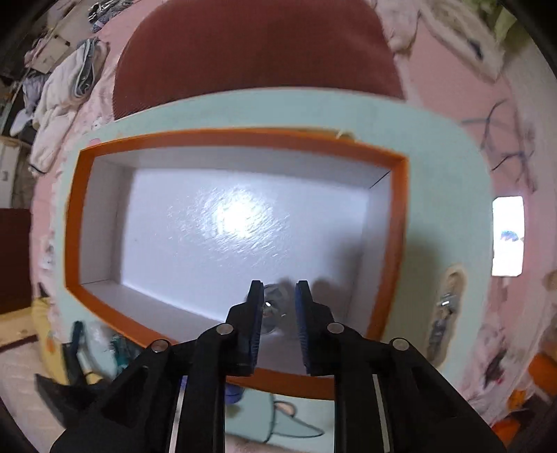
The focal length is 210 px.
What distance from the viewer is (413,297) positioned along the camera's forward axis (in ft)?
0.552

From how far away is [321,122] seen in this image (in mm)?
174

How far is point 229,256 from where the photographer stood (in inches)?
7.09

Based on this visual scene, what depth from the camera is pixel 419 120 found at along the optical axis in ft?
0.550

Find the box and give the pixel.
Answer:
(396, 223)

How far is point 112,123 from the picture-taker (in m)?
0.196

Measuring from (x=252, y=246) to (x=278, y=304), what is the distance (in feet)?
0.173

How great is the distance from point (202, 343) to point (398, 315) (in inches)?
6.99

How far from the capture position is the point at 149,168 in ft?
0.610

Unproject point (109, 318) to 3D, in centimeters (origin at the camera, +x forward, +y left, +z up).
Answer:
(12.3, 13.5, -6.8)

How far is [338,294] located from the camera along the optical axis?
0.170m

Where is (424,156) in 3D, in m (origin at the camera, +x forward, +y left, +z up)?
(0.167, -0.146, 0.077)

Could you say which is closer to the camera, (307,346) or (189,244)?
(307,346)

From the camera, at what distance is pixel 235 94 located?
0.588ft

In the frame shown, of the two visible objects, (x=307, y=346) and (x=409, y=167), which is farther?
(x=409, y=167)

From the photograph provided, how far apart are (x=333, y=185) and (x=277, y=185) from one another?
0.153 feet

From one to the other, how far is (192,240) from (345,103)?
0.194 m

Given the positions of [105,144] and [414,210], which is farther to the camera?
[414,210]
